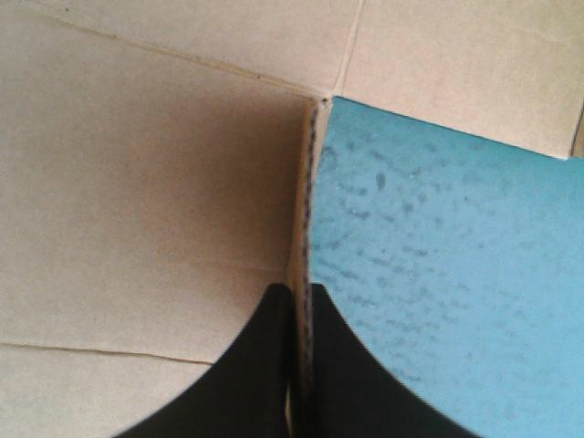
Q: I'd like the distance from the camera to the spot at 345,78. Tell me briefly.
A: Depth: 156 mm.
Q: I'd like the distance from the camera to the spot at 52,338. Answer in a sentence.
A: That's 146 mm.
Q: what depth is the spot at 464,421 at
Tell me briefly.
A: Depth: 195 mm.
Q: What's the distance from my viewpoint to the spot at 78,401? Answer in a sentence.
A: The depth is 152 mm.
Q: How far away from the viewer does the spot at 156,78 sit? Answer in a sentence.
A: The depth is 144 mm.
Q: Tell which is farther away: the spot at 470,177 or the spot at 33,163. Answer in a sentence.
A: The spot at 470,177 is deeper.
